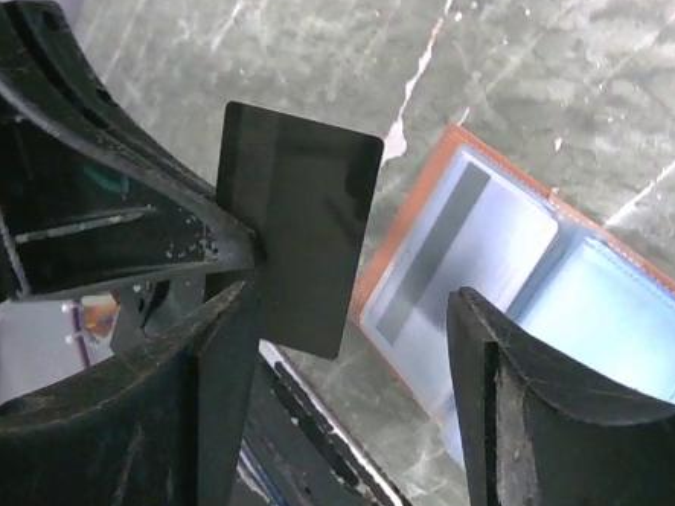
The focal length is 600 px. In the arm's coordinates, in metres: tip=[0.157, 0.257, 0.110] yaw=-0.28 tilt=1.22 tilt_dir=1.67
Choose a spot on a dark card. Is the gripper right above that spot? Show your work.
Dark card: at (300, 230)
Spot straight below the gripper: (546, 303)
Offset right in the image: about -0.053 m
Offset up in the image: about 0.023 m
Image right, in the arm's axes = (cos(yaw), sin(yaw)) = (cos(-0.28), sin(-0.28)) = (0.961, -0.276)
Image up, in the arm's axes = (-sin(yaw), cos(yaw)) = (0.276, 0.961)
Move = offset right * image right + offset up * image up = -0.053 * (0.961, -0.276) + 0.023 * (0.276, 0.961) = (-0.045, 0.037) m
Target = tip + move = (0.157, 0.257) + (-0.045, 0.037) = (0.112, 0.294) m
Distance to move = sqrt((-0.045)^2 + 0.037^2) = 0.058 m
Lined up (within 0.02 m)? 0.058 >= 0.02, so no
